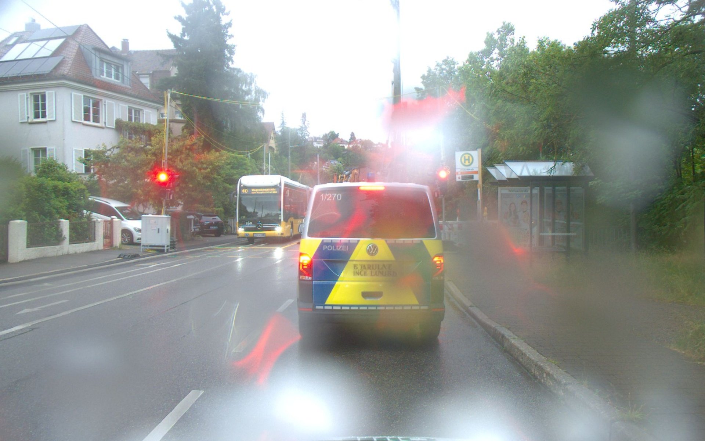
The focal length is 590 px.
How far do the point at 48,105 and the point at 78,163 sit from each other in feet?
11.4

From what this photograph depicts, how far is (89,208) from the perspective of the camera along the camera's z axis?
21974 mm

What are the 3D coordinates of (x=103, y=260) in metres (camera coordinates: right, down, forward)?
(-8.03, 1.30, 18.68)

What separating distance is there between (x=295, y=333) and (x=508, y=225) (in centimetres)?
1312

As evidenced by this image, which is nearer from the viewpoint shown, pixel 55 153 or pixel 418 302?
pixel 418 302

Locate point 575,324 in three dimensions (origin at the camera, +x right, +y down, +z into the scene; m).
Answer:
(2.93, 1.38, 7.96)

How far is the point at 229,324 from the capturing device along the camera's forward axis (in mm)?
8551

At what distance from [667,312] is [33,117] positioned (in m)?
35.2

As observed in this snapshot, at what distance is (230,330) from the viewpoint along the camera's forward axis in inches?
315

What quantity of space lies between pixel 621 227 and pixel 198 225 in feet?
74.9

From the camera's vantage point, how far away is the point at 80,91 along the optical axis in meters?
34.6

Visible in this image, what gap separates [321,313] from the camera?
696 centimetres

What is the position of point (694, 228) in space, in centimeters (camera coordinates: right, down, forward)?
(985, 33, 1736)

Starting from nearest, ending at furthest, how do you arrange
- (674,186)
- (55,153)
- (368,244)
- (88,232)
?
(368,244)
(674,186)
(88,232)
(55,153)

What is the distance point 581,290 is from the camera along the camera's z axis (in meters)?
11.5

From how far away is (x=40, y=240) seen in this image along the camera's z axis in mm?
18456

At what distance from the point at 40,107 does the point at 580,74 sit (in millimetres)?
37186

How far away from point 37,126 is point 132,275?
24153mm

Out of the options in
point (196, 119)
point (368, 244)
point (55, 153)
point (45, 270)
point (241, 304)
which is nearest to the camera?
point (368, 244)

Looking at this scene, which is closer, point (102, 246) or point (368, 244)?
point (368, 244)

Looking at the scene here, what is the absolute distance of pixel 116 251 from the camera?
72.1 ft

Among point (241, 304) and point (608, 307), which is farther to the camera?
point (241, 304)

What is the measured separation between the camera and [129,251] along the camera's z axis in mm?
22134
